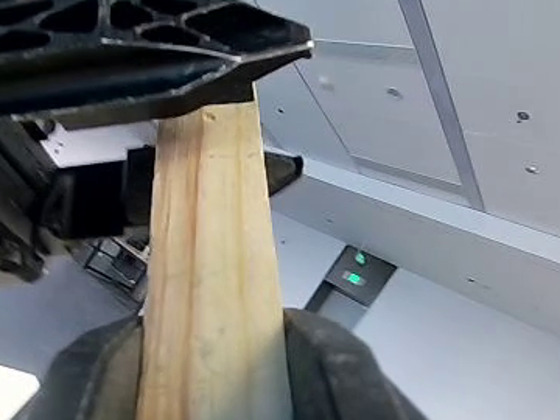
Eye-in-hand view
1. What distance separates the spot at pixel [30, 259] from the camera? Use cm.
About 14.1 centimetres.
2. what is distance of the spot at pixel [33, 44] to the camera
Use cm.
It's about 10.4 centimetres away.
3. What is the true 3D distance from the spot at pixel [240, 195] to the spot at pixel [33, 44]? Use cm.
That's roughly 5.6 centimetres.
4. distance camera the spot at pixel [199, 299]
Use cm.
9.2 centimetres.
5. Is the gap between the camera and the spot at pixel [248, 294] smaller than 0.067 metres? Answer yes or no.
No.
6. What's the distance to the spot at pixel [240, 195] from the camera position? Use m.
About 0.109 metres.
